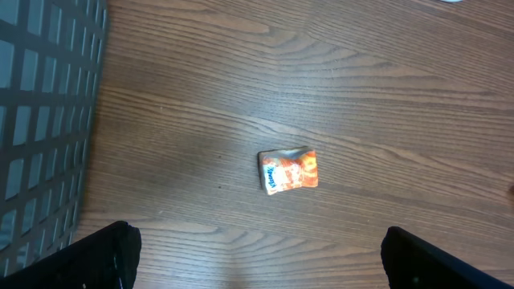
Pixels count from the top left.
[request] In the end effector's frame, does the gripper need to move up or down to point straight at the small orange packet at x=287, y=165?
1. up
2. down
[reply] 2
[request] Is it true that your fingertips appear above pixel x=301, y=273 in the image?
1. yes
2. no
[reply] 1
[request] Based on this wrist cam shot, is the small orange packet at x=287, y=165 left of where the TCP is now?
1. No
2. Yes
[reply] 1
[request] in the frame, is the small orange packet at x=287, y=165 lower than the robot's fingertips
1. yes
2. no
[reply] 2
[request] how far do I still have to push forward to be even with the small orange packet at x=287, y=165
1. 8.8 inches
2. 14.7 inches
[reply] 1
